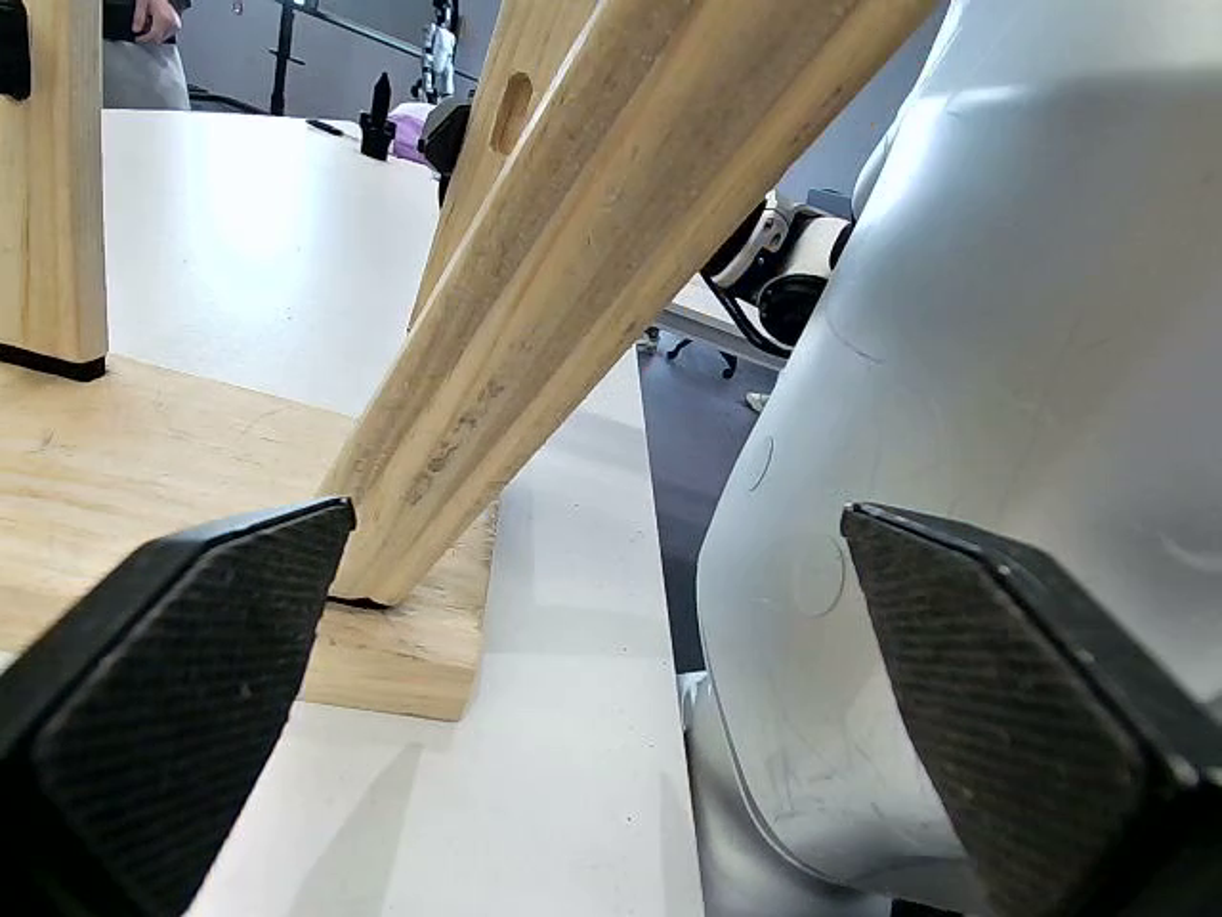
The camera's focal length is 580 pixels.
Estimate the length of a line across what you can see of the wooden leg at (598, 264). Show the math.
Actual size ~ 4.1 cm
Edges: (499, 176), (654, 315)
Size in pixels = sqrt((654 - 499)**2 + (315 - 176)**2) = 208 px
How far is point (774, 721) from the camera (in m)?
0.161
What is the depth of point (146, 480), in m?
0.171
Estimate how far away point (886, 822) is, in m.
0.137
